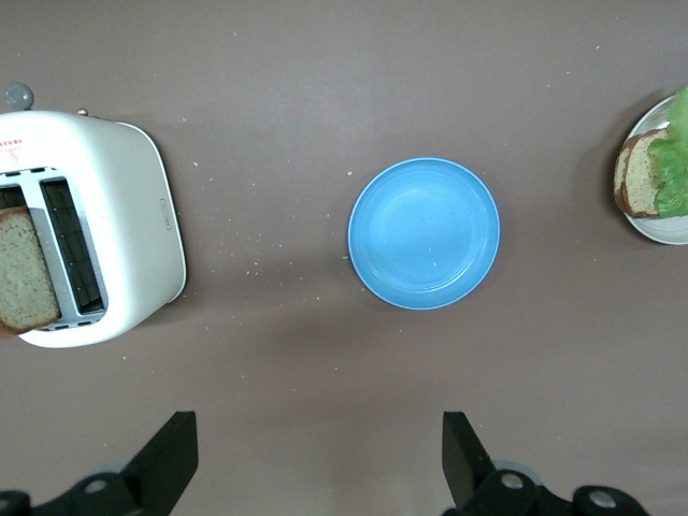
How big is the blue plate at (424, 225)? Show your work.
Actual size ≈ 19.8 cm
Opposite edges: (424, 158), (424, 309)
Size in the image = 309 - 158 = 151 px
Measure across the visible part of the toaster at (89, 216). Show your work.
Actual size ≈ 21.4 cm
Opposite edges: (74, 114), (108, 339)
Size in the image = sqrt((108 - 74)^2 + (339 - 114)^2) = 228 px
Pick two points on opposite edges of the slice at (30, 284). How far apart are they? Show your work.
Actual size ≈ 10.4 cm
Opposite edges: (30, 216), (30, 329)
Size in the image = 329 - 216 = 113 px
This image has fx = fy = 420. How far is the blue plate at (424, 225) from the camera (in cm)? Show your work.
Distance = focal length * actual size / size in the image = 420 * 19.8 / 151 = 55.1 cm
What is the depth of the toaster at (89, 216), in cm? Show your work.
Distance = focal length * actual size / size in the image = 420 * 21.4 / 228 = 39.4 cm
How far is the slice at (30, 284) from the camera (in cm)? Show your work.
Distance = focal length * actual size / size in the image = 420 * 10.4 / 113 = 38.7 cm
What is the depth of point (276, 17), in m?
0.499
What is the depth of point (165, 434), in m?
0.130
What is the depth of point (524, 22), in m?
0.514
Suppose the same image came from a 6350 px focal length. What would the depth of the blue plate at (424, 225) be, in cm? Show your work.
Distance = focal length * actual size / size in the image = 6350 * 19.8 / 151 = 832.6 cm
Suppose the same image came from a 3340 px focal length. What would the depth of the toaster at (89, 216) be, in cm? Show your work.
Distance = focal length * actual size / size in the image = 3340 * 21.4 / 228 = 313.5 cm
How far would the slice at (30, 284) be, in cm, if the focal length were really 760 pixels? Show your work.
Distance = focal length * actual size / size in the image = 760 * 10.4 / 113 = 69.9 cm
